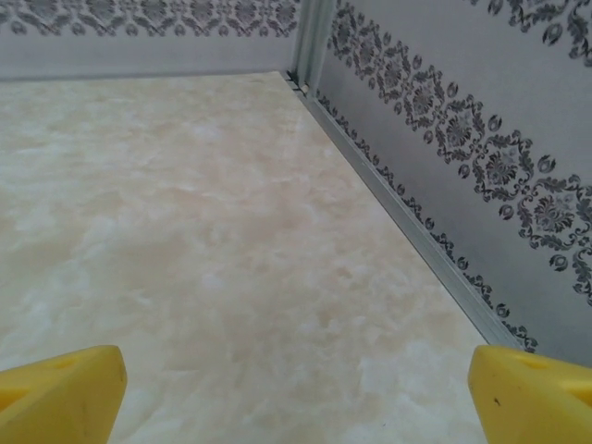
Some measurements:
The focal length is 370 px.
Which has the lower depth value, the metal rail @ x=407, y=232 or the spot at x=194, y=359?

The spot at x=194, y=359

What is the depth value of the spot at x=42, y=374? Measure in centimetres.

About 7.4 cm

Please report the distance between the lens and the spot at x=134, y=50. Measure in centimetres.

About 45.1 cm

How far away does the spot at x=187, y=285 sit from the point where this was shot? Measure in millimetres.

About 271 mm

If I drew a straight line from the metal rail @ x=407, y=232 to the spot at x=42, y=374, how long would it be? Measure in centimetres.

About 33.3 cm

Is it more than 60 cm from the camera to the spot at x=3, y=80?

Nope

